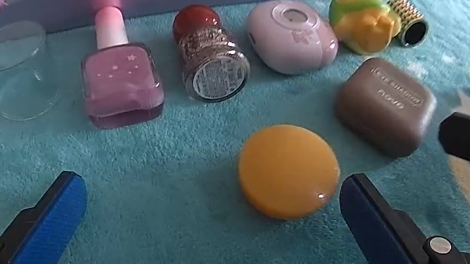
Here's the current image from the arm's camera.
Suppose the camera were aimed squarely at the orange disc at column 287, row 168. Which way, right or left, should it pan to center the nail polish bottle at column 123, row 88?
left

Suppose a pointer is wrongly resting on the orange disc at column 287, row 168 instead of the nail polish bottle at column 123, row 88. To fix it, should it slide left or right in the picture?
left

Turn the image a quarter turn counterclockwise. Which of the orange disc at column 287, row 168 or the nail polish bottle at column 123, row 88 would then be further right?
the orange disc

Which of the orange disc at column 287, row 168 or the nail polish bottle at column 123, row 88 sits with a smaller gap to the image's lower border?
the orange disc

